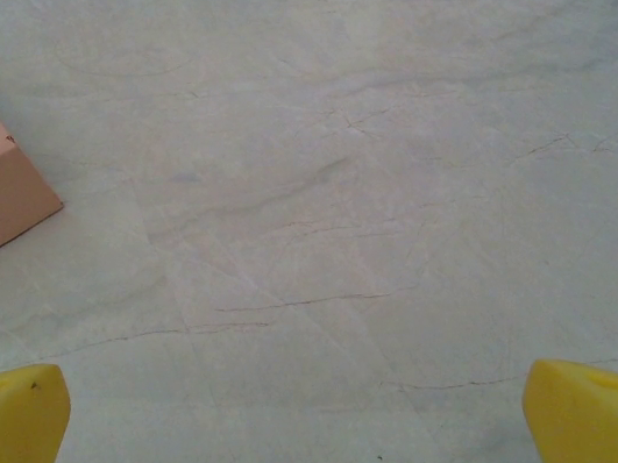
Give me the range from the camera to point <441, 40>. Around 26.1 cm.
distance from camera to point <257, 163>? Roughly 21.2 cm.
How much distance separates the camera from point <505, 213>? It's about 18.9 cm away.
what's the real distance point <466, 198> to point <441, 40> 11.7 cm
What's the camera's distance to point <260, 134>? I'd say 22.3 cm.
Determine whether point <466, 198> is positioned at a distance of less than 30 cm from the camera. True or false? true
